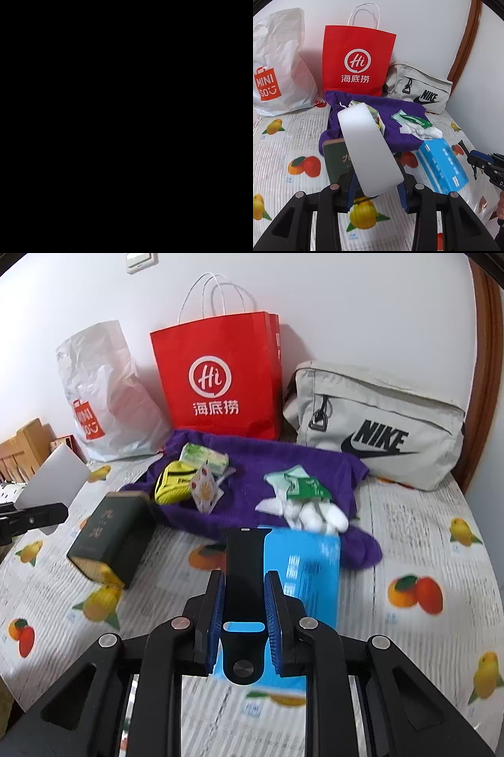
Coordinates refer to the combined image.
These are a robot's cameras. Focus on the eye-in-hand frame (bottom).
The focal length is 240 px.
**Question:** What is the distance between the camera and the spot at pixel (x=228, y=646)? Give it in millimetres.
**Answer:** 103

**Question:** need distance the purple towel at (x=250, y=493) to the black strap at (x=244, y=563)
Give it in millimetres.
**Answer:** 242

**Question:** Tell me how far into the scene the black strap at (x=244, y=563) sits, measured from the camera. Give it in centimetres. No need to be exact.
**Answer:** 13

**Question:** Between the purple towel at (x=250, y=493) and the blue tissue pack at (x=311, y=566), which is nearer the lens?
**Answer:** blue tissue pack

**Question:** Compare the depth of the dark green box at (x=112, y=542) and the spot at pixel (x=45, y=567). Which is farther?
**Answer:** spot at pixel (x=45, y=567)

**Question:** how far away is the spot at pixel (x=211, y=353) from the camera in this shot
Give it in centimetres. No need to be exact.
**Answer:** 37

